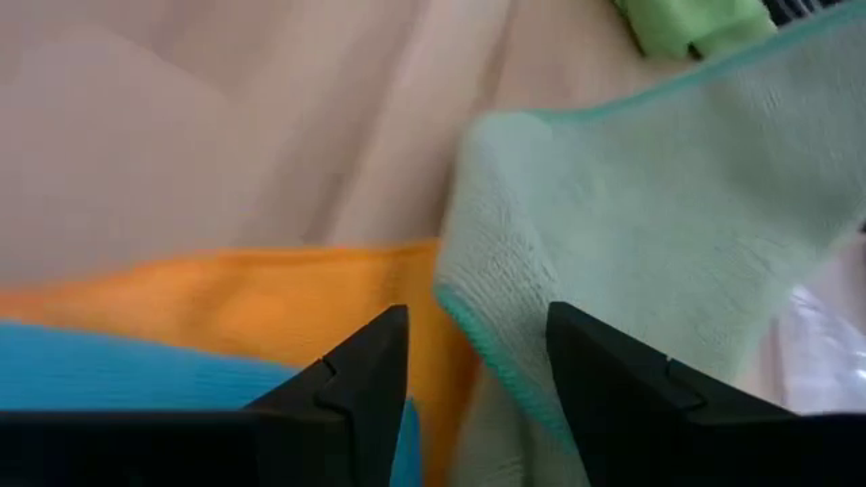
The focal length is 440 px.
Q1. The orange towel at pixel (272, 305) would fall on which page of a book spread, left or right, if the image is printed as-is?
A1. left

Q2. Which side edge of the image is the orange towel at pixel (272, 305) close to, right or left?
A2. left

